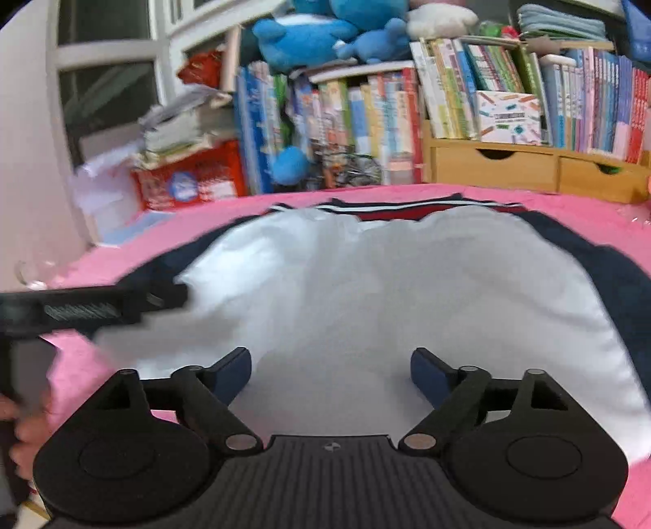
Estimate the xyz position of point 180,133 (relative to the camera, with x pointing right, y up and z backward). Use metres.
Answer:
(-0.307, 0.298, -0.515)

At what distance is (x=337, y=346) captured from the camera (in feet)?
0.529

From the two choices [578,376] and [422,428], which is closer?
[422,428]

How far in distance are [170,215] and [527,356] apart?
2.264ft

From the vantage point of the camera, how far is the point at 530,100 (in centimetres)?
36.2

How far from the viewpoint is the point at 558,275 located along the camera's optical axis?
0.162 meters

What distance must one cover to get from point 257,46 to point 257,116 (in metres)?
0.171

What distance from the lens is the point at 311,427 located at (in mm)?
114

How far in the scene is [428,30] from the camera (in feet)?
1.326

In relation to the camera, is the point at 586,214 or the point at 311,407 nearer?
the point at 311,407

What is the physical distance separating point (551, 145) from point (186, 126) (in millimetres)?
691

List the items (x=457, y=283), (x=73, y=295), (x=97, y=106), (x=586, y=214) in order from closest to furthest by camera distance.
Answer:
(x=73, y=295)
(x=457, y=283)
(x=586, y=214)
(x=97, y=106)

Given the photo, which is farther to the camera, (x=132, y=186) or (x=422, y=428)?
(x=132, y=186)

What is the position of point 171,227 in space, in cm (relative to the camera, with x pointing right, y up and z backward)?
(-30.9, 10.1, -52.6)

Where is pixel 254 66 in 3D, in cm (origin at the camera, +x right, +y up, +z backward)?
(-14.8, 40.8, -46.6)

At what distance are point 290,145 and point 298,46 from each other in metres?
0.202

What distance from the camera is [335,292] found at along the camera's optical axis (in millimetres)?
195

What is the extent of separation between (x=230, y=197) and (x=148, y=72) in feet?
1.890

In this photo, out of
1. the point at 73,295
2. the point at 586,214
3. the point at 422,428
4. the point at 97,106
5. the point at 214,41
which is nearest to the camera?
the point at 422,428

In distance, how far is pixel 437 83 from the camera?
457mm

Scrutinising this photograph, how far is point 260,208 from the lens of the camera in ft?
1.656

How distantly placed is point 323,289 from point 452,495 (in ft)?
0.540

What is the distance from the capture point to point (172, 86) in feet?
2.372
